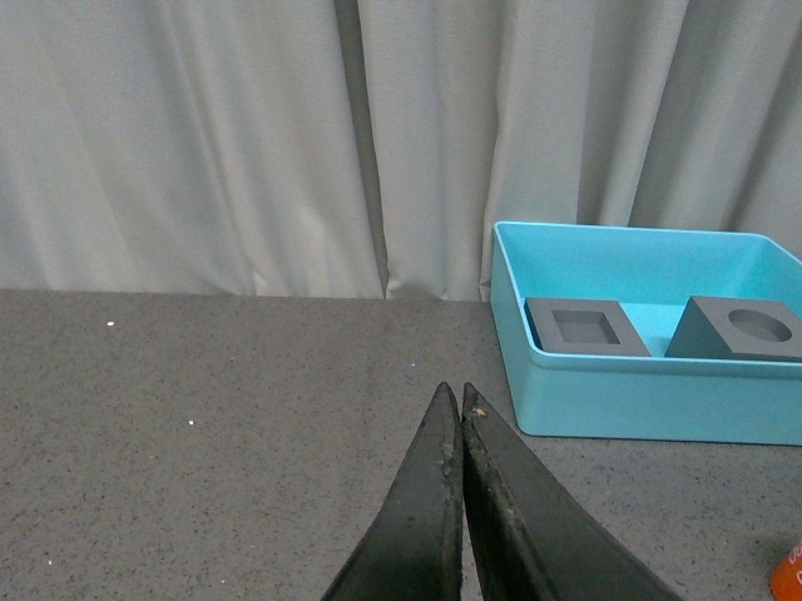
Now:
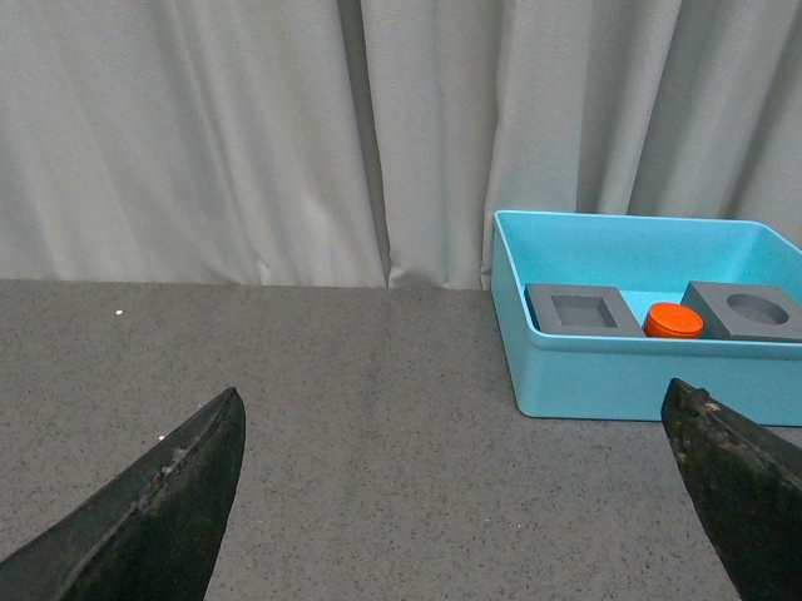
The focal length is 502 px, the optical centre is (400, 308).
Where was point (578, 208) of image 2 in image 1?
[579, 219]
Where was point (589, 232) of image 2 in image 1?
[590, 243]
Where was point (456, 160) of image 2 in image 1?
[455, 171]
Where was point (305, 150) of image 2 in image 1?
[301, 160]
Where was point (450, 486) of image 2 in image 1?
hidden
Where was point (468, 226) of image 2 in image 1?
[467, 236]
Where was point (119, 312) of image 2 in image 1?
[111, 323]
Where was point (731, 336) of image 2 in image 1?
[733, 354]
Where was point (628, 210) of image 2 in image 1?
[630, 222]
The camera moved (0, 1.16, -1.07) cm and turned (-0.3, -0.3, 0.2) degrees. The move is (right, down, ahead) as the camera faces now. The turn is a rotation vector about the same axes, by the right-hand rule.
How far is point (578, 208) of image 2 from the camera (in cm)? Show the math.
Match in image 1: (579, 219)
Lens distortion: small
With the camera's turn undone = (579, 219) rotated by (0.3, 0.3, -0.2) degrees = (582, 215)
Shift in y = 215 - 208 = 7 px, too small to triangulate
Depth by eye ≈ 60.0 cm
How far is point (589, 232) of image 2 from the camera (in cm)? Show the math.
Match in image 1: (590, 243)
Lens distortion: small
With the camera's turn undone = (590, 243) rotated by (0.3, 0.3, -0.2) degrees = (593, 240)
Shift in y = 240 - 232 = 8 px, too small to triangulate
Depth by eye ≈ 59.6 cm
